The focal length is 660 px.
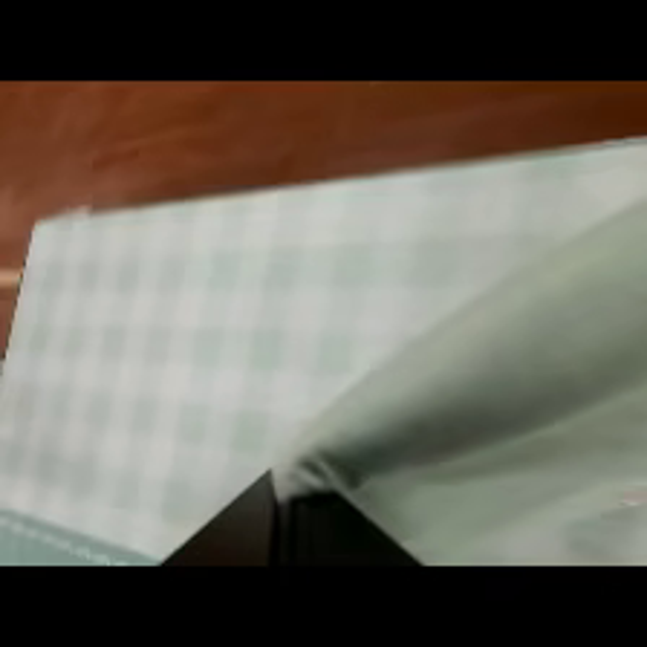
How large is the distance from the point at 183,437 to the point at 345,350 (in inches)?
8.21

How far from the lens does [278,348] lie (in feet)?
1.991

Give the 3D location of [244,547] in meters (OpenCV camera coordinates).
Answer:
(-0.008, 0.039, 0.137)

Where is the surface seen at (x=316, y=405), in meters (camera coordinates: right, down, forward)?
(0.031, 0.040, 0.572)

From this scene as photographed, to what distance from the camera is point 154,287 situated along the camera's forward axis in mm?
730

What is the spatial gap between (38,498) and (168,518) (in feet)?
0.732

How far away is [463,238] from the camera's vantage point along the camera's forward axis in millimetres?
517

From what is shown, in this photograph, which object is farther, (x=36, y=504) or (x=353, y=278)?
(x=36, y=504)

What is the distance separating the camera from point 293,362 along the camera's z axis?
59.4cm

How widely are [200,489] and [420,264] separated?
0.297 metres

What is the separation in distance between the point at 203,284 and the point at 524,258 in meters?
0.325

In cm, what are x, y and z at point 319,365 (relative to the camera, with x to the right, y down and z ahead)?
(3.3, 0.5, 57.7)

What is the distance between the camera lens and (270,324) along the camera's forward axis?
618 mm

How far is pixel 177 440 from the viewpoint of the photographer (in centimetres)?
67.8

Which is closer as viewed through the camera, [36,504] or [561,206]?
[561,206]

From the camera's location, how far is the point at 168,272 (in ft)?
2.366

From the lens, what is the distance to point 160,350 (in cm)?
70.6

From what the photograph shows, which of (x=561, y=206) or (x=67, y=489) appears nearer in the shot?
(x=561, y=206)

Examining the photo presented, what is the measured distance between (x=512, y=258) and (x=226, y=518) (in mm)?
402

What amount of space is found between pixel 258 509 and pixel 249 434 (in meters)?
0.453

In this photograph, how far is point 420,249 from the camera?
0.539m
